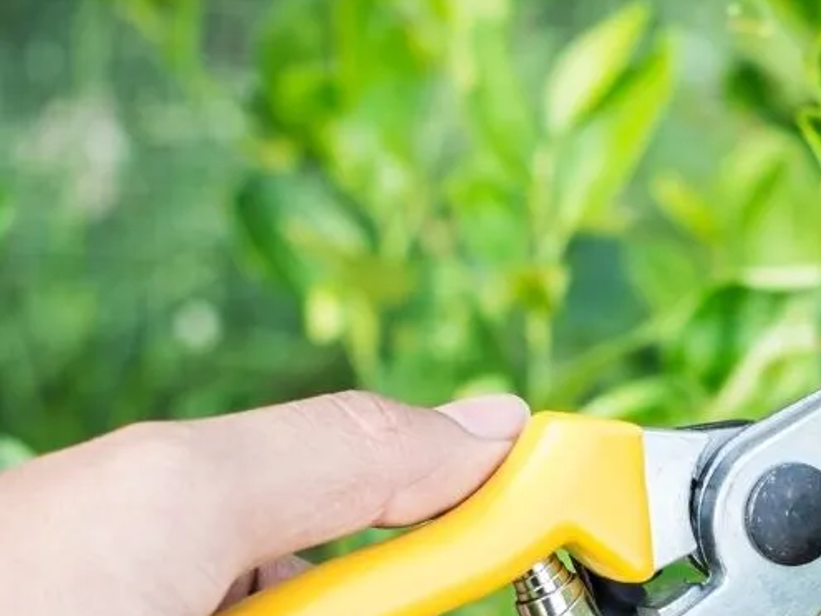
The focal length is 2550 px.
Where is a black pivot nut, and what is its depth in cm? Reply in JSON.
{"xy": [793, 513], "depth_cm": 37.1}
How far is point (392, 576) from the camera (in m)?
0.360
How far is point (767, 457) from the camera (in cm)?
37.2
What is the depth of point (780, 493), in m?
0.372
